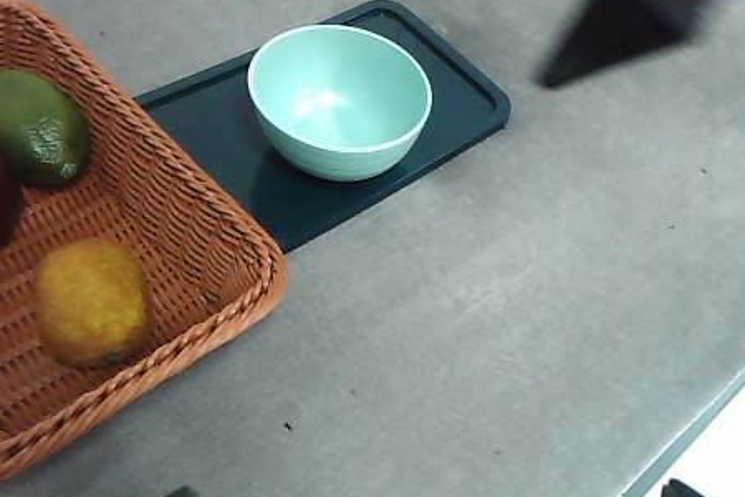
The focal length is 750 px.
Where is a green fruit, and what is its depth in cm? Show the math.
Pixel: (30, 125)
Edge pixels: (3, 153), (65, 96)
Size in pixels = √((65 - 3)² + (153 - 96)²) = 84 px
Real size ≈ 4.8 cm
Distance from the camera = focal length · real size / size in pixels = 750 · 4.8 / 84 = 42.9 cm
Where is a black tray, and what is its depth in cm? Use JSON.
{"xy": [454, 83], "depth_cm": 60.3}
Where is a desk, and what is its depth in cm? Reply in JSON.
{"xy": [520, 357], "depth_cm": 47.8}
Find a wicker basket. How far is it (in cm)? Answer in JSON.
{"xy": [204, 239], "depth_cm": 43.3}
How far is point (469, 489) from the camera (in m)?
0.424
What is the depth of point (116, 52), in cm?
55.9
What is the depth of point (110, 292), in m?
0.389
